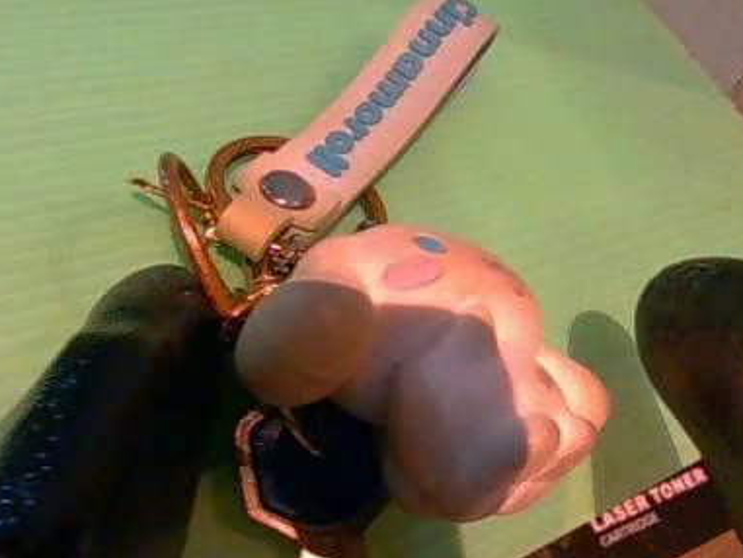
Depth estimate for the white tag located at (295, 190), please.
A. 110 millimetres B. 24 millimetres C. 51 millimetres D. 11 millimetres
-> A
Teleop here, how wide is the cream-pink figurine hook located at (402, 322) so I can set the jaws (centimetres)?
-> 2.6 centimetres.
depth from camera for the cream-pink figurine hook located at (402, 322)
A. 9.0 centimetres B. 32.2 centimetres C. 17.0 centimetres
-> A
